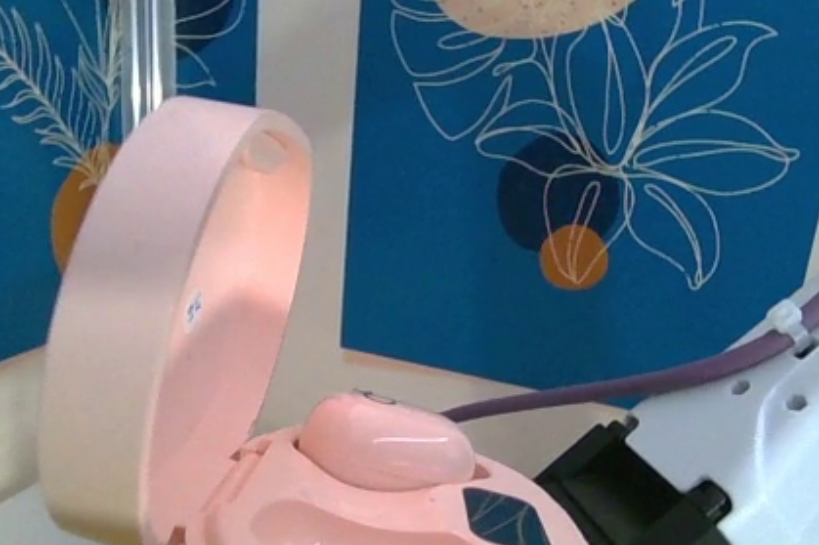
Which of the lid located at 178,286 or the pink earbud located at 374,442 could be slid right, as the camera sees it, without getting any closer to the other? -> The pink earbud
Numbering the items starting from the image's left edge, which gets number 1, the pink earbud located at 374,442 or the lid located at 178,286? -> The lid
